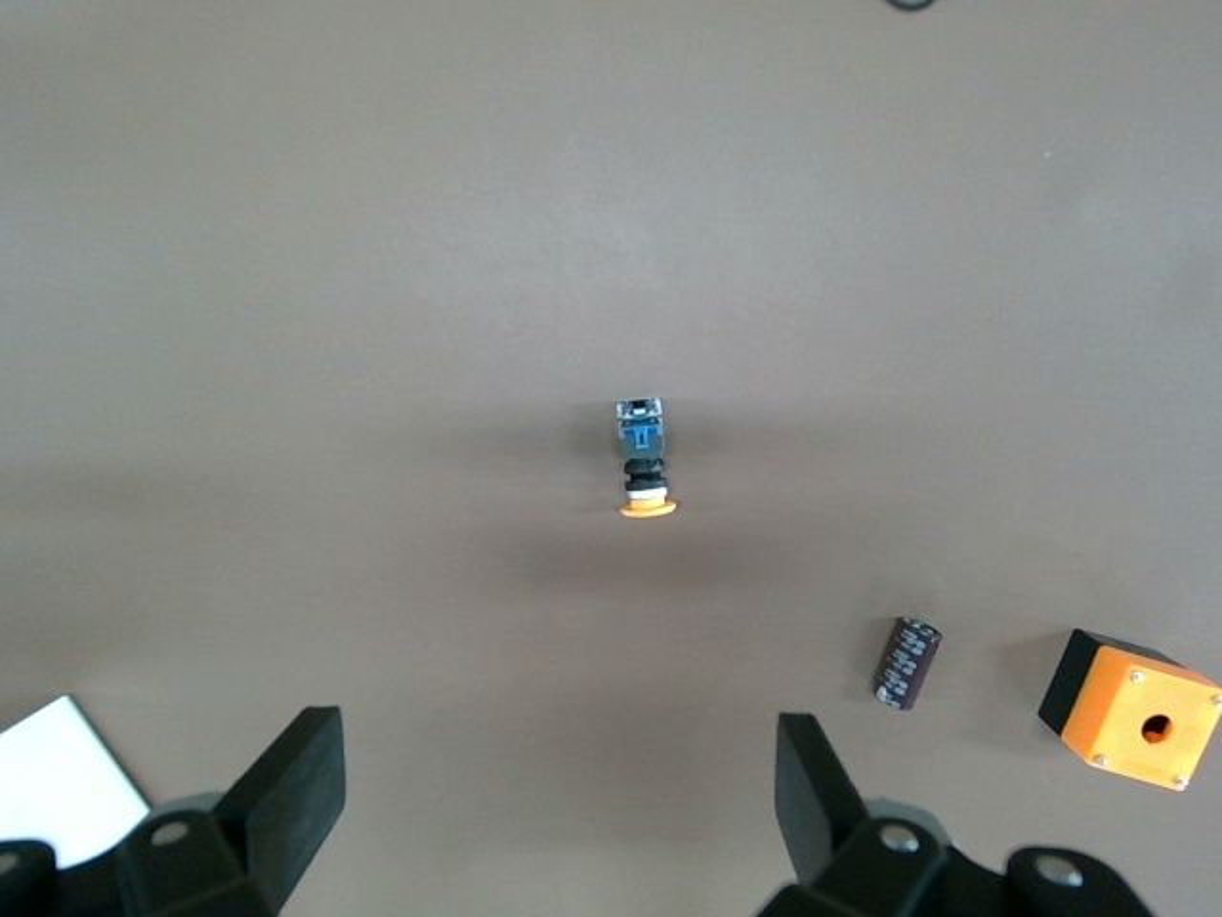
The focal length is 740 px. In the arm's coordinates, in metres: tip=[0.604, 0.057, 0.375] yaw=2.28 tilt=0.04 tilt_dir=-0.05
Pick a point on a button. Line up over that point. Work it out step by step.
Button: pixel (646, 459)
Going straight down, the gripper lands at: (610, 468)
Error right in the image ≈ 0.025 m
Error up in the image ≈ 0.010 m
Image right, in the arm's axes = (cos(yaw), sin(yaw)) = (cos(2.28), sin(2.28)) = (-0.651, 0.759)
Image up, in the arm's axes = (-sin(yaw), cos(yaw)) = (-0.759, -0.651)
Move = error right × image right + error up × image up = 0.025 × (-0.651, 0.759) + 0.010 × (-0.759, -0.651) = (-0.024, 0.012) m
Target = tip + move = (0.604, 0.057) + (-0.024, 0.012) = (0.580, 0.069) m
Distance to move = √((-0.024)² + 0.012²) = 0.027 m
Lined up to begin with (within 0.02 m)? 0.027 ≥ 0.02, so no
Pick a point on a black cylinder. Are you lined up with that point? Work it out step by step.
Black cylinder: pixel (907, 660)
Going straight down, the gripper lands at: (610, 468)
Error right in the image ≈ 0.215 m
Error up in the image ≈ -0.140 m
Image right, in the arm's axes = (cos(yaw), sin(yaw)) = (cos(2.28), sin(2.28)) = (-0.651, 0.759)
Image up, in the arm's axes = (-sin(yaw), cos(yaw)) = (-0.759, -0.651)
Move = error right × image right + error up × image up = 0.215 × (-0.651, 0.759) + (-0.140) × (-0.759, -0.651) = (-0.034, 0.254) m
Target = tip + move = (0.604, 0.057) + (-0.034, 0.254) = (0.570, 0.311) m
Distance to move = √((-0.034)² + 0.254²) = 0.256 m
Lined up (within 0.02 m)? 0.256 ≥ 0.02, so no
